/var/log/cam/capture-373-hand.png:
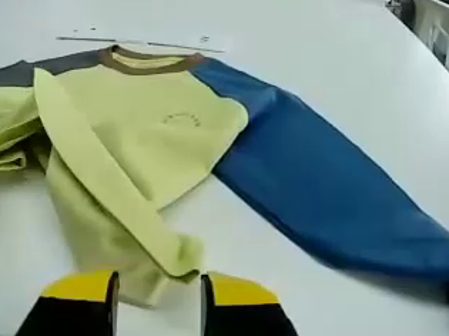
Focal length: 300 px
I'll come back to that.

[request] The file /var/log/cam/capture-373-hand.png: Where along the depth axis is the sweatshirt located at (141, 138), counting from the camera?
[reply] about 22.8 centimeters
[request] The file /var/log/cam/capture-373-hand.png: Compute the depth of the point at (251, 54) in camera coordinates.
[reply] about 40.7 centimeters
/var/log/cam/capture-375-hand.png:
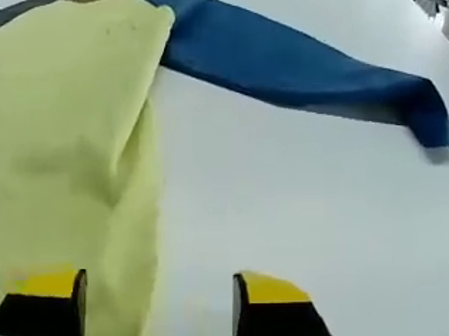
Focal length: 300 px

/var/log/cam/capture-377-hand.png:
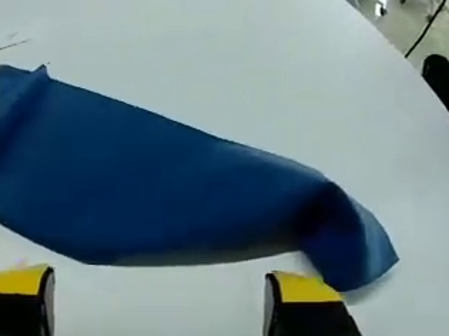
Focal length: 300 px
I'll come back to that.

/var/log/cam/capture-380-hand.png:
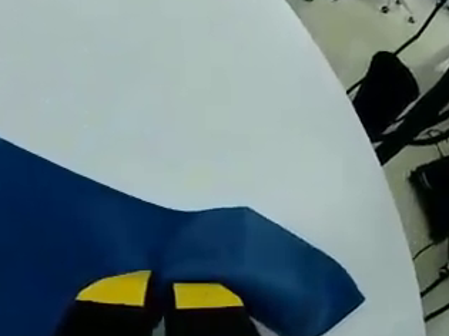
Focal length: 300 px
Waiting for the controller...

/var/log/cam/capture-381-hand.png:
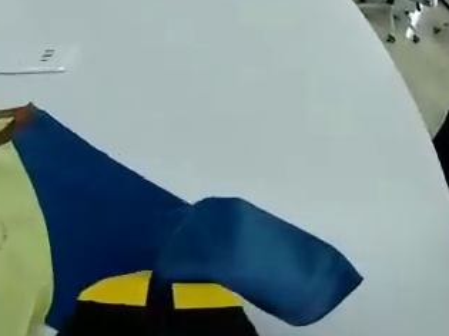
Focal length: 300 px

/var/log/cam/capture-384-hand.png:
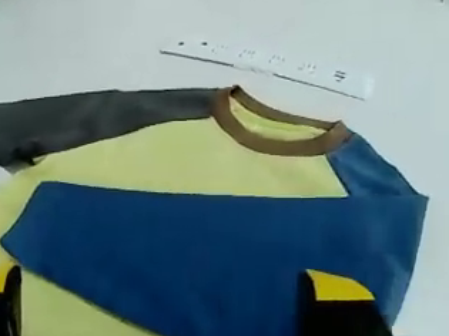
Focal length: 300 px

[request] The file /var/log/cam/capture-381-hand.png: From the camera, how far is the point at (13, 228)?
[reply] about 19.9 centimeters
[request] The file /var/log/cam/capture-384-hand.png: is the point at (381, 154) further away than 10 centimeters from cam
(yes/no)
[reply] yes
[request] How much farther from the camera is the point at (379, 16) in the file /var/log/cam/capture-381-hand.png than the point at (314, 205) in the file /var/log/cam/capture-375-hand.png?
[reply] 179.7 centimeters
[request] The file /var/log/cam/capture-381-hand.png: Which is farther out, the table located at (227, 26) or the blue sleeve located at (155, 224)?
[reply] the table
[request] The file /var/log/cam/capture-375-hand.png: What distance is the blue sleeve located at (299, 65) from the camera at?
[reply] about 25.2 centimeters
